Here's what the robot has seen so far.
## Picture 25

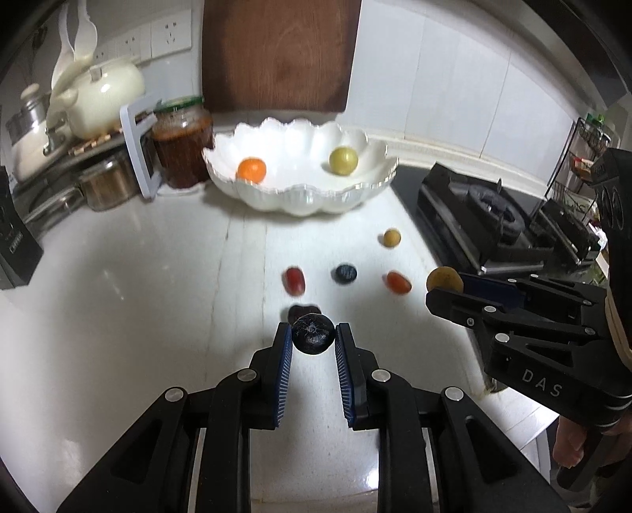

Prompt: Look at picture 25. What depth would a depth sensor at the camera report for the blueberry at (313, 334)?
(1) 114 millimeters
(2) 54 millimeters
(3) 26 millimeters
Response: 1

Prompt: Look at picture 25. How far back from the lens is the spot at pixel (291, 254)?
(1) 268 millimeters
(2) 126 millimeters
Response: 1

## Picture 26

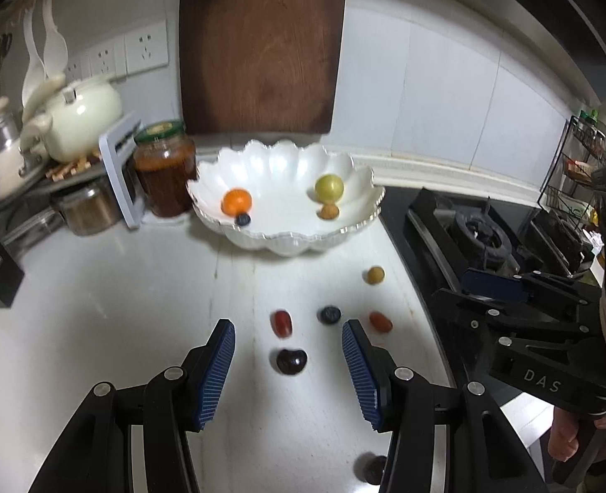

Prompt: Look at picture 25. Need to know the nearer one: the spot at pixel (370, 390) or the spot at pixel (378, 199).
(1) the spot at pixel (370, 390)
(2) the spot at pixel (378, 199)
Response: 1

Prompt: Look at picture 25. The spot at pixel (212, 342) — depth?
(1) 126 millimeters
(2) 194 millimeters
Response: 2

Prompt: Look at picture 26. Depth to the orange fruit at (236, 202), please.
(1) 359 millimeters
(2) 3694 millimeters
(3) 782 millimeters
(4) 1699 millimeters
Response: 1

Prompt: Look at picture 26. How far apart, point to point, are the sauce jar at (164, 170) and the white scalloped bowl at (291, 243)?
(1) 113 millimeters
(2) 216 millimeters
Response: 2

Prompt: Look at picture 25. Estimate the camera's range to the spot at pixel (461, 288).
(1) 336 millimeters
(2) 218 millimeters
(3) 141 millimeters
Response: 3

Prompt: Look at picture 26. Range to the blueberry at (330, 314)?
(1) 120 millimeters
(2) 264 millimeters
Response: 2

